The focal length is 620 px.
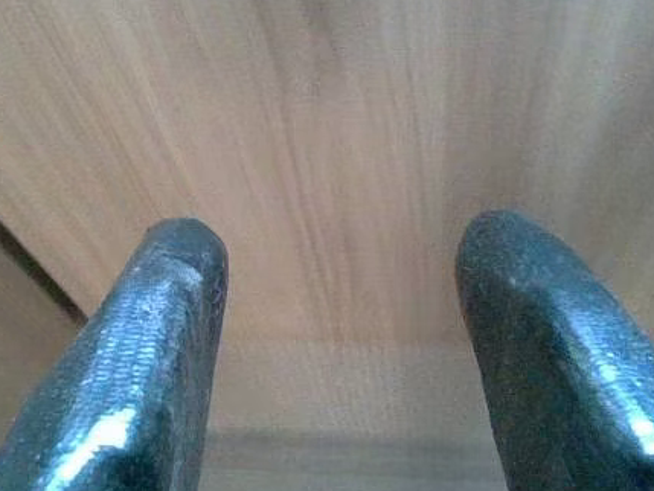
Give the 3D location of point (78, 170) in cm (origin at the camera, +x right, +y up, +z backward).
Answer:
(-15.5, 4.7, -36.8)

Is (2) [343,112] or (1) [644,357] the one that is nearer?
(1) [644,357]

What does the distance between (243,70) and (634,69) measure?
0.182 m

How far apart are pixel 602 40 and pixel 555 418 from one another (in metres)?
0.247

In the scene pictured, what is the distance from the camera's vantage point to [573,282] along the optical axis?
0.242 feet

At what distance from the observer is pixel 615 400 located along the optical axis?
60 millimetres

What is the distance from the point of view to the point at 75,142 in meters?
0.348

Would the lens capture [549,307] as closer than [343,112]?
Yes

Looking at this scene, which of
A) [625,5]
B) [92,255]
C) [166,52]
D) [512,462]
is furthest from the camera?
[92,255]

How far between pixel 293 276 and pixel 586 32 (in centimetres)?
25.5

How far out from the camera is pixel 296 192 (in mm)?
367

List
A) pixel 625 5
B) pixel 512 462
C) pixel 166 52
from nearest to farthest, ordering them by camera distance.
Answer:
1. pixel 512 462
2. pixel 625 5
3. pixel 166 52

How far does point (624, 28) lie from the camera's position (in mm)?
262

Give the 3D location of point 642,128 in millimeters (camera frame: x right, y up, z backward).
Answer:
(157, 59, -308)

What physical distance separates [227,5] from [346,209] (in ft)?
0.495

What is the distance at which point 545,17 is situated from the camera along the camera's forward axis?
26.0 centimetres

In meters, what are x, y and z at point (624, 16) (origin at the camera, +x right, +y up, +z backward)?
(0.125, 0.097, -0.257)

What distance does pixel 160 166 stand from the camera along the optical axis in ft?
1.178

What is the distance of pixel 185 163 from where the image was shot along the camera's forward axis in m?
0.354

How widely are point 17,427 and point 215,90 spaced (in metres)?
0.268

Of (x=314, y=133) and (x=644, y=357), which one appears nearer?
(x=644, y=357)

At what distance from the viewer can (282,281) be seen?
0.453 meters

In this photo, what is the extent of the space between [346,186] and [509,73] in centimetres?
11.4
